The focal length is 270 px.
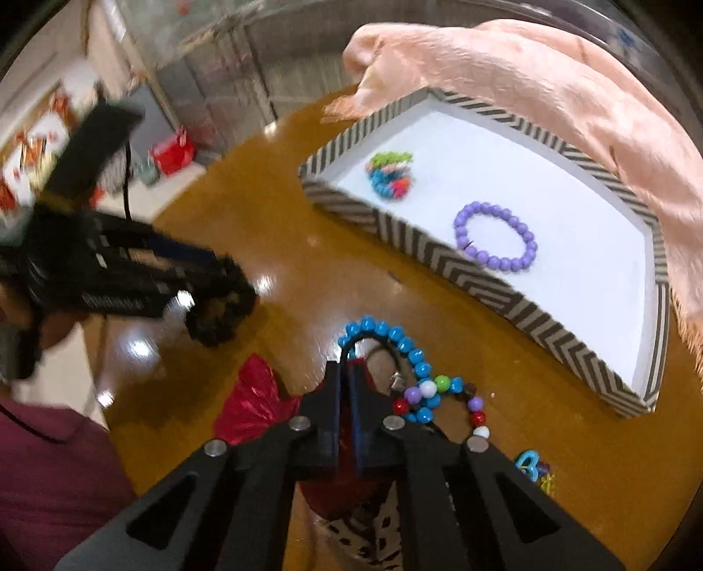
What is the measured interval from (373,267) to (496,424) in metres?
0.134

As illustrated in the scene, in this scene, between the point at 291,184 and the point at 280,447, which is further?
the point at 291,184

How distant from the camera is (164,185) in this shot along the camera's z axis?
1913 mm

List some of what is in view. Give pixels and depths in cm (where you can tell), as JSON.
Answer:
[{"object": "tray", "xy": [439, 259], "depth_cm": 15.8}, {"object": "shiny red bow", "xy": [255, 403], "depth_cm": 14.8}, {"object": "blue bead bracelet", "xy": [395, 338]}]

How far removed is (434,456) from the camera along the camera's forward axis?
0.062 metres

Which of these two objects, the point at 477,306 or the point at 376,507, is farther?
the point at 477,306

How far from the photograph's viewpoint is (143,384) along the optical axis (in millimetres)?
176

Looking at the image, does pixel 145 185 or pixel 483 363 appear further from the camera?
pixel 145 185

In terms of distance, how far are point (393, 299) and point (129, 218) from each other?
8.51 inches

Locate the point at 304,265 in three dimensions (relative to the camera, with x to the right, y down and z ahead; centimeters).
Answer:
(-2.7, -2.6, 20.0)

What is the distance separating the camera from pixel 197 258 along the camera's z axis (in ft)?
0.651

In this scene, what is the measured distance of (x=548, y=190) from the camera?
0.623ft

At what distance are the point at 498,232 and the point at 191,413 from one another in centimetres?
26.8

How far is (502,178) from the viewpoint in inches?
8.02

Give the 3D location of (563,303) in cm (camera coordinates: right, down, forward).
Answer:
(16.2, 0.3, 14.7)

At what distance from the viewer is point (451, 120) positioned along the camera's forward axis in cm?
25.5

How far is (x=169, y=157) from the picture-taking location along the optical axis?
1.848m

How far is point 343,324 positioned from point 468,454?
0.397 feet
